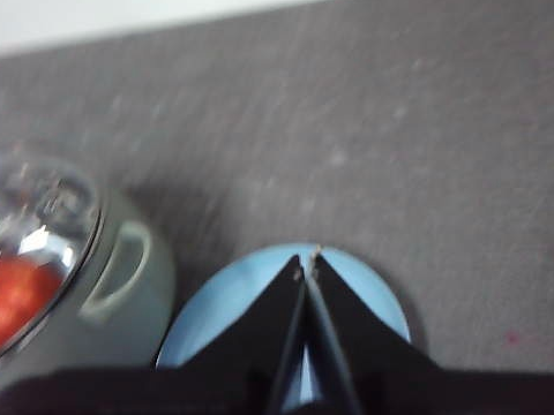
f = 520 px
If the lid at pixel (x=14, y=214) were picked up and set down at the blue plate at pixel (x=222, y=301), which way would it have moved across the image: left or right?
right

From the lid at pixel (x=14, y=214), is the blue plate at pixel (x=222, y=301) down or up in the frame?
down

